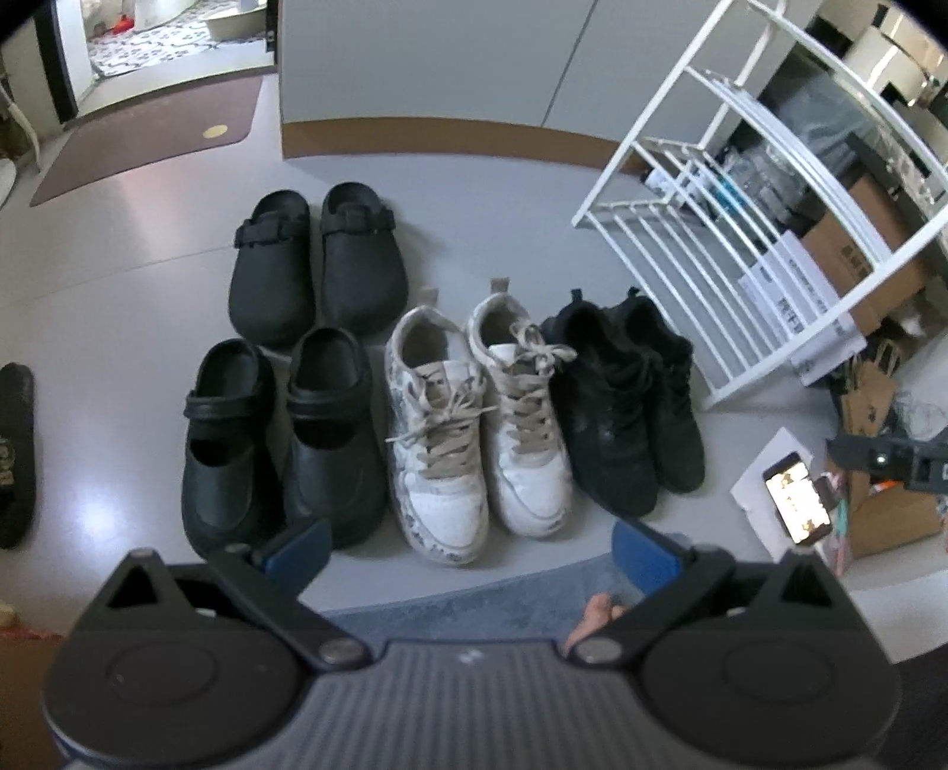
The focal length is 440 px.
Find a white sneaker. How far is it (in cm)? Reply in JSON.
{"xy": [528, 474], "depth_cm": 46.4}
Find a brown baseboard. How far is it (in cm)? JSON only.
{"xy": [347, 134], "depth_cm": 64.3}
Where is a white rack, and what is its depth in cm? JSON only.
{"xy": [699, 238], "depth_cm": 84.1}
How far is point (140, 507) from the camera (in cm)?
39.9
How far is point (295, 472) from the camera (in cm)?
39.9
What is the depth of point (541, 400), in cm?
47.5
